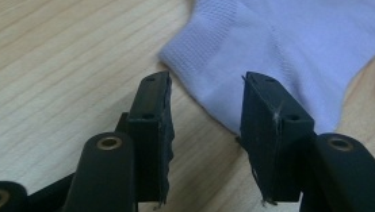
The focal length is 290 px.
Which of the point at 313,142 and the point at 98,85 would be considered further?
the point at 98,85

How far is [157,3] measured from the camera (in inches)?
5.26

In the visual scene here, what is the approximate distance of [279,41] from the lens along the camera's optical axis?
0.414ft

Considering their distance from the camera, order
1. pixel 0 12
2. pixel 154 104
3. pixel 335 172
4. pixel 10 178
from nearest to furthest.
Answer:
pixel 335 172 < pixel 154 104 < pixel 10 178 < pixel 0 12

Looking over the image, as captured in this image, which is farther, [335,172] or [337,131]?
[337,131]

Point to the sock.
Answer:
(313, 12)

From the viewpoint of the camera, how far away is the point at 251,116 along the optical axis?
87 mm

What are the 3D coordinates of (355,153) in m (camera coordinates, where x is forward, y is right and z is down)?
(0.065, 0.036, 0.010)

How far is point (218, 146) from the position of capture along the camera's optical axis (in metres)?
0.112

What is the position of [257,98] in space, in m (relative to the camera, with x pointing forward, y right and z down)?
(0.082, 0.019, -0.002)

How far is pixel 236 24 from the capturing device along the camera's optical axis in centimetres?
12.5

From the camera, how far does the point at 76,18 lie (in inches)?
4.95

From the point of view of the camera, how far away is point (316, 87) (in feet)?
0.385

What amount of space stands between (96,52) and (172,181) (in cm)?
6.1

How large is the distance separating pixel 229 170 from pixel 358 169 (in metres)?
0.054

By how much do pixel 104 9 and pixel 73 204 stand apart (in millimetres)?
99

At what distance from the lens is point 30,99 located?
0.361 ft

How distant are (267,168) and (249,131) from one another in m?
0.016
